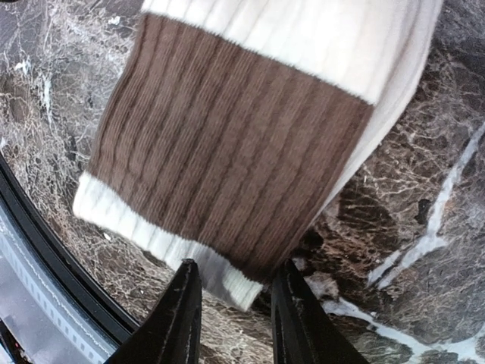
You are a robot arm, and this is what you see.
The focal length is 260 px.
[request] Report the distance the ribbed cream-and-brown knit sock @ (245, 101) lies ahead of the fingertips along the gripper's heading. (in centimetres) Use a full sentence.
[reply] For the fingertips to be even with the ribbed cream-and-brown knit sock @ (245, 101), the arm must advance 2.4 centimetres.
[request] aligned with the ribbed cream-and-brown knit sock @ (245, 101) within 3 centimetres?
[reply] no
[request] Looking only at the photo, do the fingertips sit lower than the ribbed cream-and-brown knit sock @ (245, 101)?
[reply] Yes.
